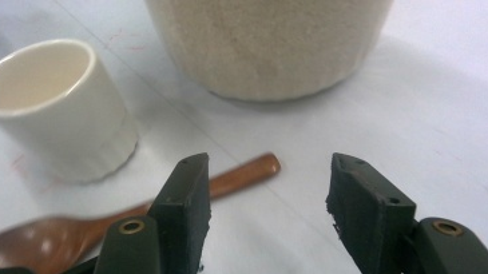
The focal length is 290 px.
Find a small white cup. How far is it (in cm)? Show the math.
Location: (84, 115)
Opposite edges: (28, 149), (100, 63)
Span in the image = sqrt((100 - 28)^2 + (149 - 63)^2) = 112 px
Physical span ≈ 6.2 cm
Depth = focal length * physical span / span in the image = 290 * 6.2 / 112 = 16.1 cm
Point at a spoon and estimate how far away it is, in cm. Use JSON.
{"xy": [47, 243], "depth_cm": 16.1}
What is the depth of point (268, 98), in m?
0.198
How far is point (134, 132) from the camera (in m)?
0.200
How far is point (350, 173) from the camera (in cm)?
8.6
